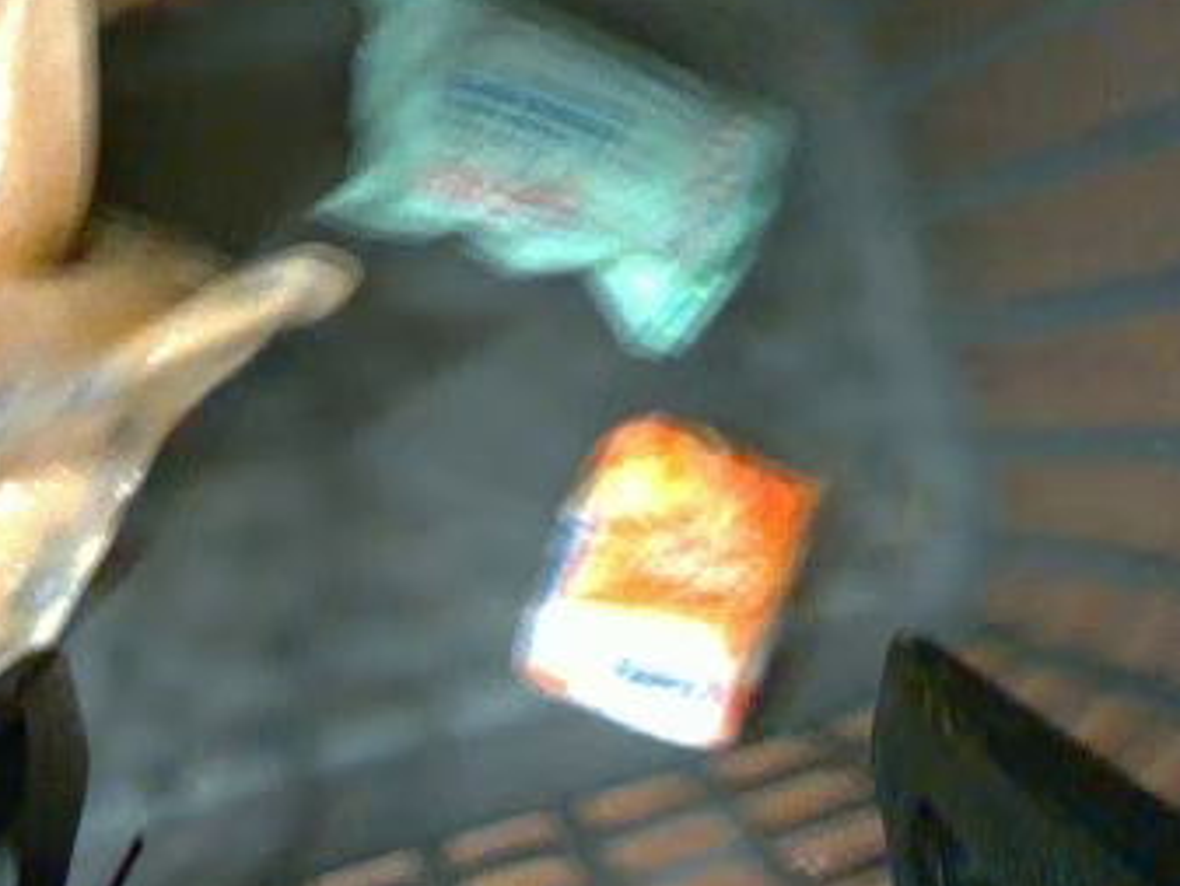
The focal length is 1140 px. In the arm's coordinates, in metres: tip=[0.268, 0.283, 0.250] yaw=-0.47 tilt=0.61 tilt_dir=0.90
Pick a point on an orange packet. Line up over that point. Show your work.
Orange packet: at (649, 628)
Where the gripper would land: (366, 533)
Error right in the image ≈ 0.074 m
Error up in the image ≈ -0.023 m
Image right, in the arm's axes = (cos(yaw), sin(yaw)) = (cos(-0.47), sin(-0.47)) = (0.892, -0.453)
Image up, in the arm's axes = (-sin(yaw), cos(yaw)) = (0.453, 0.892)
Move = error right × image right + error up × image up = 0.074 × (0.892, -0.453) + (-0.023) × (0.453, 0.892) = (0.056, -0.054) m
Target = tip + move = (0.268, 0.283) + (0.056, -0.054) = (0.324, 0.229) m
Length of the move = √(0.056² + (-0.054)²) = 0.078 m
Already lined up (within 0.02 m)? 0.078 ≥ 0.02, so no
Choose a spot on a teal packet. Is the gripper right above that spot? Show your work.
Teal packet: at (558, 148)
Where the gripper would land: (366, 533)
Error right in the image ≈ 0.047 m
Error up in the image ≈ 0.104 m
Image right, in the arm's axes = (cos(yaw), sin(yaw)) = (cos(-0.47), sin(-0.47)) = (0.892, -0.453)
Image up, in the arm's axes = (-sin(yaw), cos(yaw)) = (0.453, 0.892)
Move = error right × image right + error up × image up = 0.047 × (0.892, -0.453) + 0.104 × (0.453, 0.892) = (0.089, 0.071) m
Target = tip + move = (0.268, 0.283) + (0.089, 0.071) = (0.357, 0.354) m
Length of the move = √(0.089² + 0.071²) = 0.114 m
Lined up (within 0.02 m)? 0.114 ≥ 0.02, so no
